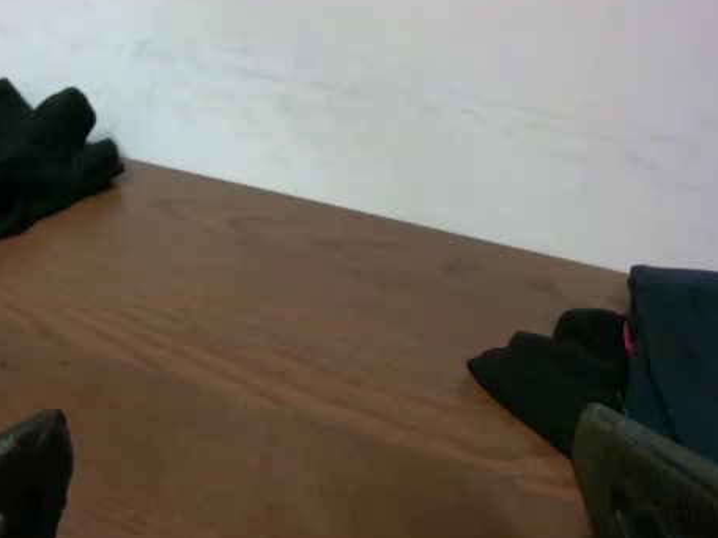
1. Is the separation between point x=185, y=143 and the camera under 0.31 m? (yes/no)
no
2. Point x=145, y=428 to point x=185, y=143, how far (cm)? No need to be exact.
44 cm
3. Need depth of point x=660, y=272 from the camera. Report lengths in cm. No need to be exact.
50 cm
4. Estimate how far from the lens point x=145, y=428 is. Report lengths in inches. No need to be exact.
12 in
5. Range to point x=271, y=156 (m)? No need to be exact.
0.63 m
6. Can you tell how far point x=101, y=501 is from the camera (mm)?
256 mm
